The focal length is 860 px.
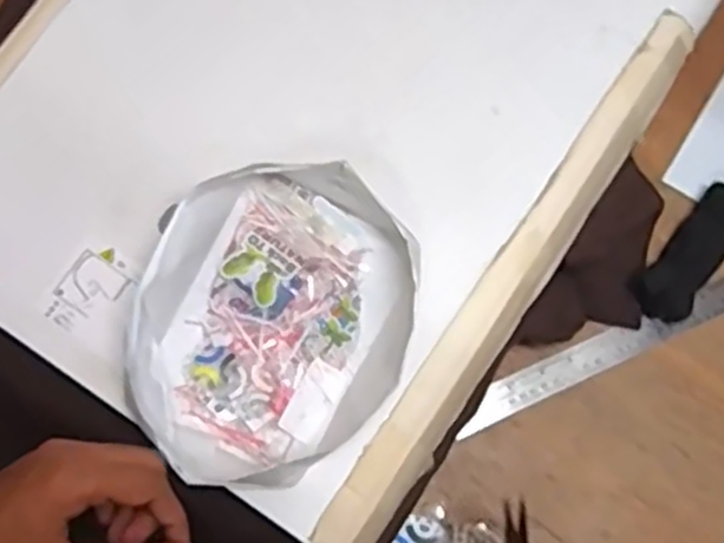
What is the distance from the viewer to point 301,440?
0.530 metres

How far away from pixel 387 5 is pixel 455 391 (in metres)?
0.274

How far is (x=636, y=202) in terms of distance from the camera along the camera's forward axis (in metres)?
0.716

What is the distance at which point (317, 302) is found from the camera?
0.545 meters

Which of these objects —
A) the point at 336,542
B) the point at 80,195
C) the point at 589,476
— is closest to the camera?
the point at 336,542

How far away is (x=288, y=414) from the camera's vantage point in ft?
1.742

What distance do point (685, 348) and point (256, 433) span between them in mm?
378

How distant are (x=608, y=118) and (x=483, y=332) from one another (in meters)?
0.172

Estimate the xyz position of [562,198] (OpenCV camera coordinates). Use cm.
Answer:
(13.3, -4.8, 57.5)

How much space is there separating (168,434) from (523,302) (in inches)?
9.61

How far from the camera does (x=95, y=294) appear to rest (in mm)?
552

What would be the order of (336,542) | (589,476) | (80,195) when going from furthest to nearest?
(589,476) > (80,195) > (336,542)

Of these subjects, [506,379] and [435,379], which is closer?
[435,379]

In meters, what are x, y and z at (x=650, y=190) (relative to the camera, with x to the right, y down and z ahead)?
(0.239, -0.067, 0.719)

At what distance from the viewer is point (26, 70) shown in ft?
1.952

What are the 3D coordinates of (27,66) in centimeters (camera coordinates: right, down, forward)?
(-23.5, -14.4, 59.6)

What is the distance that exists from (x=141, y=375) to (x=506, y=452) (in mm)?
330

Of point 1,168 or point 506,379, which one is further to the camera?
point 506,379

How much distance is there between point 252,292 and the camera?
53.9 centimetres

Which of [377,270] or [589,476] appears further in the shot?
[589,476]

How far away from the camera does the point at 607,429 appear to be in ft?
2.299

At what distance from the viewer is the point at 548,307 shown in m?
0.684

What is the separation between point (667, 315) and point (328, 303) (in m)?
0.318
